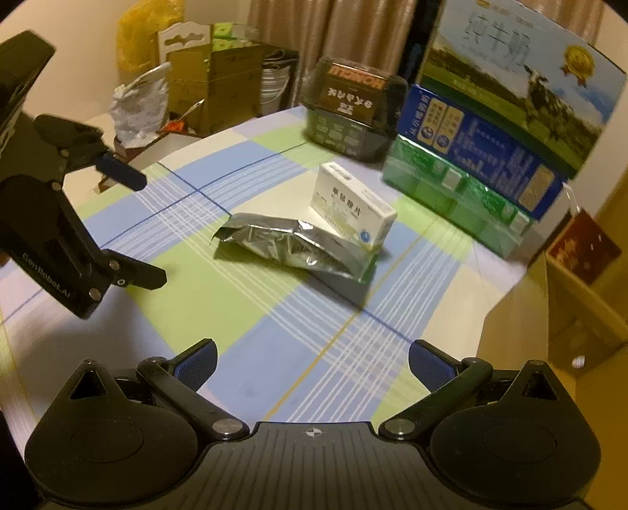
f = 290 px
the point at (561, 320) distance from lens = 25.5 centimetres
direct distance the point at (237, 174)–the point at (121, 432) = 43.4 centimetres
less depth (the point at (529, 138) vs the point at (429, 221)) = the point at (529, 138)
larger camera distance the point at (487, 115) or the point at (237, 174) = the point at (237, 174)
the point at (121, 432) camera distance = 4.6 centimetres
